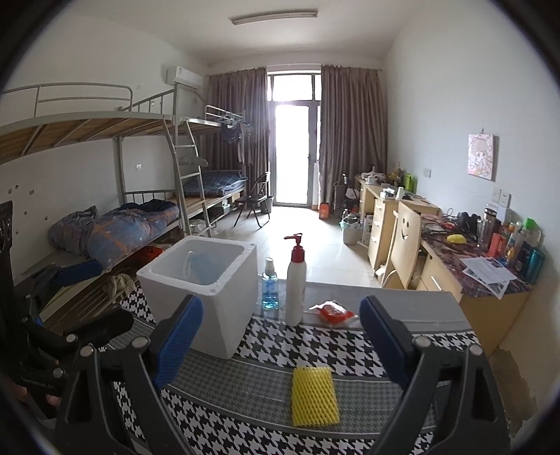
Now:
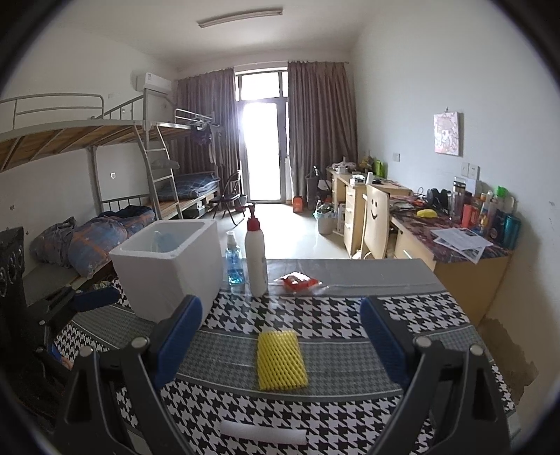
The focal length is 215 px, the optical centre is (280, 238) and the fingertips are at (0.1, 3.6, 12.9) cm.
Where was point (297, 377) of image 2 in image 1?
[330, 416]
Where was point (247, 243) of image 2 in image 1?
[291, 274]
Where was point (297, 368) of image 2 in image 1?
[330, 407]
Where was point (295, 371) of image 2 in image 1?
[329, 409]
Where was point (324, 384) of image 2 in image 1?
[354, 422]
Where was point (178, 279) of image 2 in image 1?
[216, 314]
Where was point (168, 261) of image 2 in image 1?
[208, 297]
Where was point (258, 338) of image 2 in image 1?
[293, 373]
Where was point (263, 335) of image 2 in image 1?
[299, 370]
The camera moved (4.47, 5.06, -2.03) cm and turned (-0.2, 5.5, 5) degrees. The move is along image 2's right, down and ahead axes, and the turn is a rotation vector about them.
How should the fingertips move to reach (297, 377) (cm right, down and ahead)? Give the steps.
Same point in image 1: (330, 416)
Lens distortion: too large to triangulate
Depth by eye ≈ 23.4 cm
Right of the camera ≈ 2.3 cm
Down from the camera ≈ 18.0 cm
From the fingertips = (right, down, depth) - fingertips = (2.3, 18.0, 23.4) - (0.1, 3.6, 12.9) = (2.2, 14.4, 10.5) cm
Between the fingers? no
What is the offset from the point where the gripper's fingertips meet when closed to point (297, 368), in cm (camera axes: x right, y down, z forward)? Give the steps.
Same point in image 1: (330, 407)
Lens distortion: too large to triangulate
Depth by eye ≈ 24.8 cm
Right of the camera ≈ 2.3 cm
Down from the camera ≈ 17.4 cm
From the fingertips = (right, down, depth) - fingertips = (2.3, 17.4, 24.8) - (0.1, 3.6, 12.9) = (2.2, 13.8, 11.9) cm
Between the fingers? no
